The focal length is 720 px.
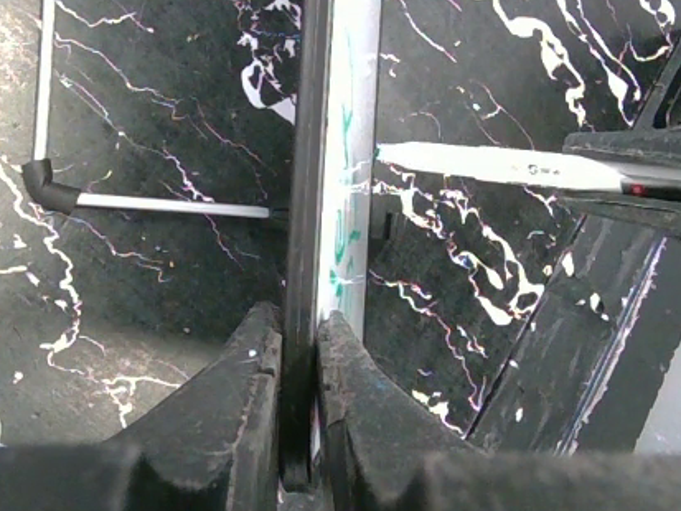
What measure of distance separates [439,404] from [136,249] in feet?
0.595

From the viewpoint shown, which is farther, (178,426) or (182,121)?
(182,121)

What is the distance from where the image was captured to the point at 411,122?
0.374 meters

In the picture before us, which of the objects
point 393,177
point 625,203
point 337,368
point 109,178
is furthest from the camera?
point 393,177

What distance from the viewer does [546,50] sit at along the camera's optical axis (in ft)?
1.405

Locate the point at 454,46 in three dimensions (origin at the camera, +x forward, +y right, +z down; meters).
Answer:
(0.390, 0.062, -0.115)

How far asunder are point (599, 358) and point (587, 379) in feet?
0.054

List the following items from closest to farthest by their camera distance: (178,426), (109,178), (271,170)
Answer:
(178,426)
(109,178)
(271,170)

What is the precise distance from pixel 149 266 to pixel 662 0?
0.398 m

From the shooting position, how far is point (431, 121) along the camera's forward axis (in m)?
0.381

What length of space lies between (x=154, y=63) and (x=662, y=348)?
1.218 feet

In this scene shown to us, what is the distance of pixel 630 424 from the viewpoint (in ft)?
1.512

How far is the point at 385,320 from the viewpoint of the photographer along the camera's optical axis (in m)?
0.363

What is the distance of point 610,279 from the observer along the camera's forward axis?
454mm

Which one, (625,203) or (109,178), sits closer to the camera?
(625,203)

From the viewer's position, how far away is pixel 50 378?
0.913 ft

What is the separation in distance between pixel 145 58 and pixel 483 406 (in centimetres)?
25.4

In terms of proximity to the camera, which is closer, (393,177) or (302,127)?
(302,127)

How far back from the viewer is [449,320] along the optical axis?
386 millimetres

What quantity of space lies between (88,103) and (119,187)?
0.037 m

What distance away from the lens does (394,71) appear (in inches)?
14.52

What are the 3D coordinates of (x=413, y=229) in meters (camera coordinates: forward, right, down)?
(0.374, 0.037, -0.014)

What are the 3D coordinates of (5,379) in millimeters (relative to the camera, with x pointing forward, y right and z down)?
(269, -129, 48)
